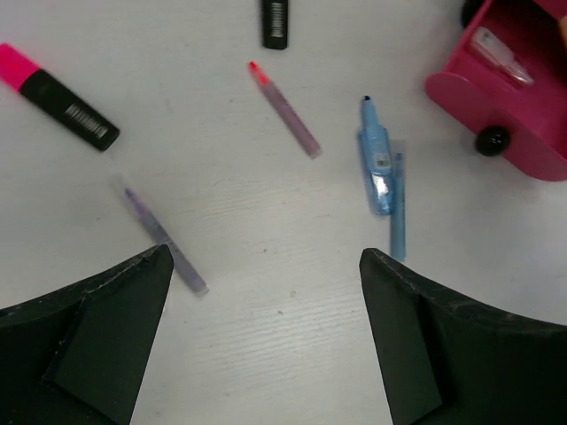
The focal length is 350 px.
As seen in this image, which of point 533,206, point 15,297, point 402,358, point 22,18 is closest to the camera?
point 402,358

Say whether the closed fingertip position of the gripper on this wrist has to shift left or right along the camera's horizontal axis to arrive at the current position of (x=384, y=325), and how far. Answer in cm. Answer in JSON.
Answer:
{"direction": "right", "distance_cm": 4.2}

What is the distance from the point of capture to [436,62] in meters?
0.368

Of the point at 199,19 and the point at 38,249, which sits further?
the point at 199,19

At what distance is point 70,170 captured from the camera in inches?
10.92

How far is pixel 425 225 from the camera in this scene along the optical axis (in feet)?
1.133

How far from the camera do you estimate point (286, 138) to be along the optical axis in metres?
0.322

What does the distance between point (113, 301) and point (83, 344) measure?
1.7 cm

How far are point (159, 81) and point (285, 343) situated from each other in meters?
0.253

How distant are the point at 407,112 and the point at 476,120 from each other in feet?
0.230

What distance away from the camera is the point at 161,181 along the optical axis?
0.960 ft

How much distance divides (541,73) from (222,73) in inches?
13.82

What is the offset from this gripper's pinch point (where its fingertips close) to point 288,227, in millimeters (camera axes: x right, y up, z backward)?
(16, 6, -164)

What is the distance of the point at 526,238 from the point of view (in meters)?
0.372

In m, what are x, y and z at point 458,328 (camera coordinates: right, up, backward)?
(0.037, -0.023, -0.069)

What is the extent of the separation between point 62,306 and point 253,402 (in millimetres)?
251

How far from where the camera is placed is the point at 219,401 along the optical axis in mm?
285

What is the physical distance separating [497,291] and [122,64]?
421 mm

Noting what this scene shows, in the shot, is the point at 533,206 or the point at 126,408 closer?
the point at 126,408

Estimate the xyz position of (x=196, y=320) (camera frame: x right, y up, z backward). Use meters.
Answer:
(-0.067, -0.087, -0.288)

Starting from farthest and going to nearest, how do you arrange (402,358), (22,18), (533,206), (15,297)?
(533,206) → (22,18) → (15,297) → (402,358)

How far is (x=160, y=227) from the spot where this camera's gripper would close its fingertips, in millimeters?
162

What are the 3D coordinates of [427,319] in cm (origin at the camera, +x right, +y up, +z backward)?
(3.7, -2.5, -8.4)

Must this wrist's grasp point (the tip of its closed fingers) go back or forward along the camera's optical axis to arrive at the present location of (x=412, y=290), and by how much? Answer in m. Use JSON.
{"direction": "back", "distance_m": 0.056}

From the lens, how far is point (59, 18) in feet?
0.943

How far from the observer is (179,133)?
300 millimetres

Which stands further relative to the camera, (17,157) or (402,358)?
(17,157)
